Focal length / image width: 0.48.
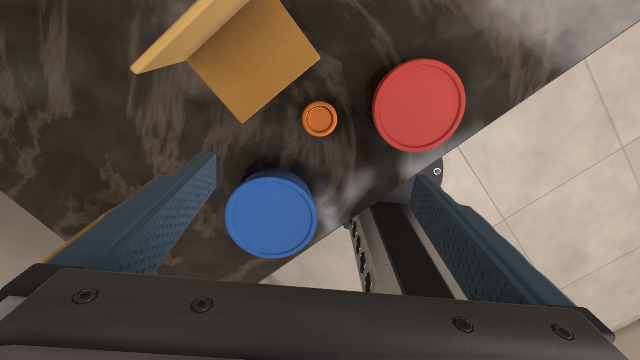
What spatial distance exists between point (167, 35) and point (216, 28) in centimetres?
8.7

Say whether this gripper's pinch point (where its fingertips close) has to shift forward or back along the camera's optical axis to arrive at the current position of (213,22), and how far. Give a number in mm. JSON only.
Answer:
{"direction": "forward", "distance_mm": 28}

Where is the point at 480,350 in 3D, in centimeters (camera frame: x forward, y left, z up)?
(6.6, -3.3, -3.6)

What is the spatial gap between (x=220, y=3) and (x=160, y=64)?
6.1cm

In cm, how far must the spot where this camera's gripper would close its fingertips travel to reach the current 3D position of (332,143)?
17.1

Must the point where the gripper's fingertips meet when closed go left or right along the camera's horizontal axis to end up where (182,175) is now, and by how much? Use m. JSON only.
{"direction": "left", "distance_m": 0.066}

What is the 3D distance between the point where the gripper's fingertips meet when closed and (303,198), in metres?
0.144

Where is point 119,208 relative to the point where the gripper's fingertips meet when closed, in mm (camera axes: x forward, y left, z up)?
(-87, 74, -11)

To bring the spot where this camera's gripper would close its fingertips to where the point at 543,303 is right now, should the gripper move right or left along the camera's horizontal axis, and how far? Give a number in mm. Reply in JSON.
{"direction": "right", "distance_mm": 72}

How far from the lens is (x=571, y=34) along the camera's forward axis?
336 millimetres

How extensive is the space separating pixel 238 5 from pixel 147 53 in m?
0.095

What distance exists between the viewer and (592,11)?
0.329 meters

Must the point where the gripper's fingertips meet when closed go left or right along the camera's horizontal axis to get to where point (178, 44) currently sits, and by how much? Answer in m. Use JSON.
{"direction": "left", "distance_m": 0.092}

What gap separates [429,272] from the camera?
0.741 metres

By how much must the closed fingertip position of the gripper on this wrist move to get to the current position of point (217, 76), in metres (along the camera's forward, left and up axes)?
(0.087, 0.093, 0.097)

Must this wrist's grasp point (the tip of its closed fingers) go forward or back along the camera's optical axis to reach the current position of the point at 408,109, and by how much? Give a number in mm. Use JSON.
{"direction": "forward", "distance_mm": 116}

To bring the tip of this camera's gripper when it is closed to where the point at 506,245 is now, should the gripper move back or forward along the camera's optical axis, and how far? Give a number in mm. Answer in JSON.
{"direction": "back", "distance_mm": 77}

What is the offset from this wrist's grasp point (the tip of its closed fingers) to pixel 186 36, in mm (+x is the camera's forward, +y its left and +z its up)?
(2, 86, 96)

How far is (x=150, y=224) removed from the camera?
11.8cm

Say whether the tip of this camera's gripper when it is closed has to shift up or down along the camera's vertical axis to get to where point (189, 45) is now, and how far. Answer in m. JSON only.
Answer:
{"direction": "up", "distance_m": 0.103}
